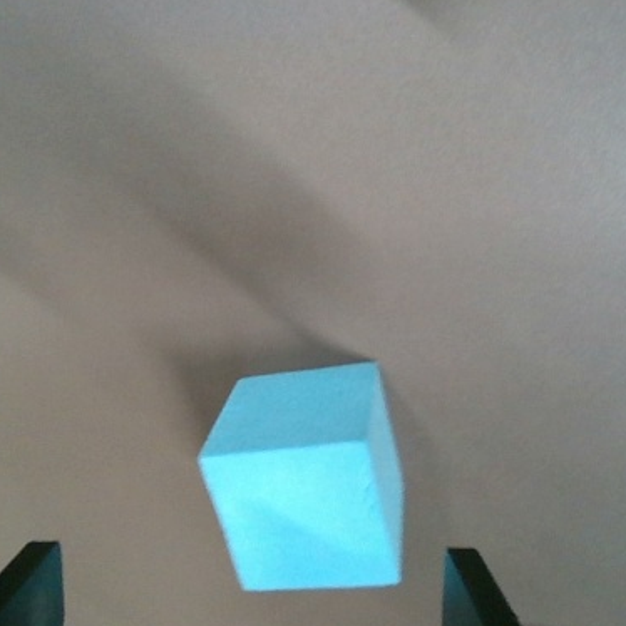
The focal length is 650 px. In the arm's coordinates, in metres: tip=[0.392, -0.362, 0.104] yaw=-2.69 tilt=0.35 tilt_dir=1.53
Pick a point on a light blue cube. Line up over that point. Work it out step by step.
Light blue cube: pixel (307, 479)
Going straight down, the gripper lands at: (290, 459)
Gap right in the image ≈ 0.005 m
Gap up in the image ≈ -0.007 m
Image right, in the arm's axes = (cos(yaw), sin(yaw)) = (cos(-2.69), sin(-2.69)) = (-0.900, -0.436)
Image up, in the arm's axes = (-sin(yaw), cos(yaw)) = (0.436, -0.900)
Move = gap right · image right + gap up · image up = 0.005 · (-0.900, -0.436) + (-0.007) · (0.436, -0.900) = (-0.008, 0.004) m
Target = tip + move = (0.392, -0.362) + (-0.008, 0.004) = (0.384, -0.358) m
Distance to move = √((-0.008)² + 0.004²) = 0.009 m
Already lined up (within 0.02 m)? 0.009 < 0.02, so yes
